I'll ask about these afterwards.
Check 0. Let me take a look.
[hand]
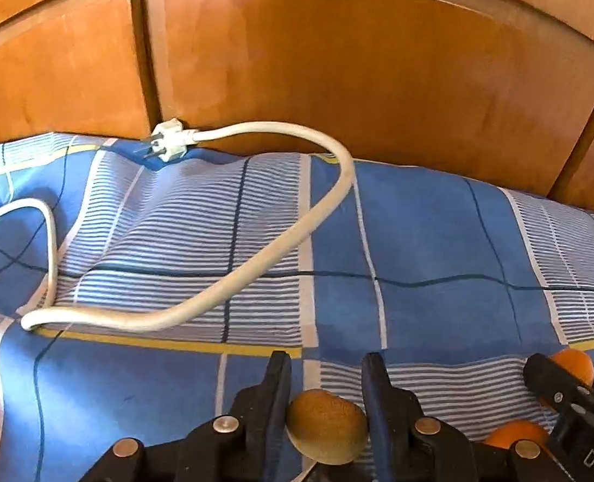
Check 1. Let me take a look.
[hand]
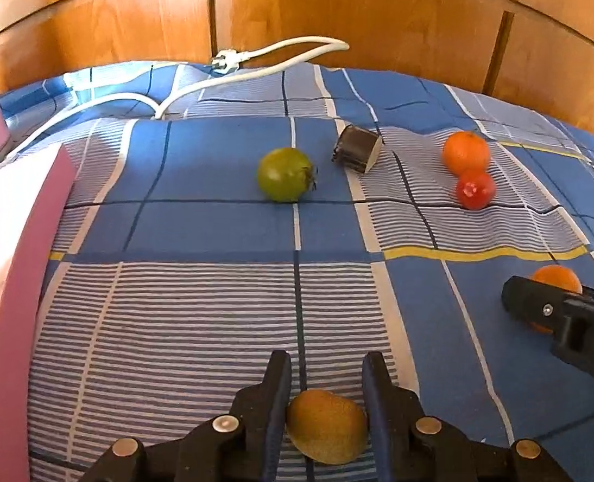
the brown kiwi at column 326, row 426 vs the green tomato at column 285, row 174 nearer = the brown kiwi
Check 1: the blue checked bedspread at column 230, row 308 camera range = 0.143 meters
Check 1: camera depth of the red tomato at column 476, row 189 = 0.194 meters
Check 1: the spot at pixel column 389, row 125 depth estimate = 0.281 meters
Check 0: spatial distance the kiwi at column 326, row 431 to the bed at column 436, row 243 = 0.146 meters
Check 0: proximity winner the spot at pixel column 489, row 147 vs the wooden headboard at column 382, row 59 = the wooden headboard at column 382, row 59
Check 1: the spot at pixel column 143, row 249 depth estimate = 0.167 meters
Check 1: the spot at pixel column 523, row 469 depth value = 0.048 meters
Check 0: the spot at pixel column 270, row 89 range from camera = 0.228 meters
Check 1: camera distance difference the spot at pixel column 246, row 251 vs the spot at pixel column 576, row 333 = 0.096 meters
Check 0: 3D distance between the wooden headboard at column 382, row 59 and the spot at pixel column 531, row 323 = 0.203 meters
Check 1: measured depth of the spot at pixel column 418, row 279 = 0.158 meters
